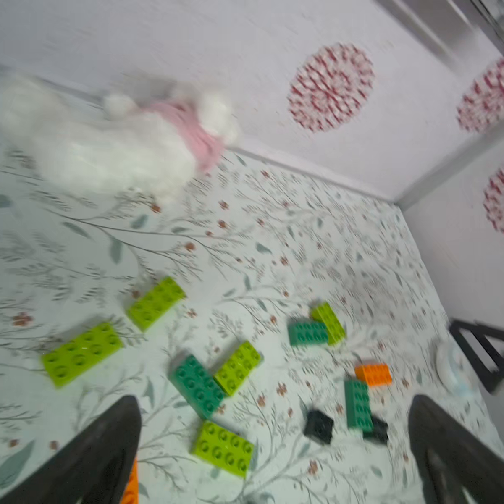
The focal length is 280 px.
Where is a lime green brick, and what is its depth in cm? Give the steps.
Position in the image: (75, 355)
Endpoints: (73, 339), (90, 367)
Size in the image = √((90 - 73)² + (367 - 339)²) = 33 px
True size ≈ 3.1 cm
Depth = focal length × true size / size in the image = 280 × 3.1 / 33 = 26.3 cm
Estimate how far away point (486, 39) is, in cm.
52.4
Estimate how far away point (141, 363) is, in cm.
32.3
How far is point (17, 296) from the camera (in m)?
0.29
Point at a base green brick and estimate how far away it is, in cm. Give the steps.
Position in the image: (221, 447)
Endpoints: (198, 436), (249, 463)
Size in the image = √((249 - 198)² + (463 - 436)²) = 58 px
True size ≈ 6.6 cm
Depth = focal length × true size / size in the image = 280 × 6.6 / 58 = 31.9 cm
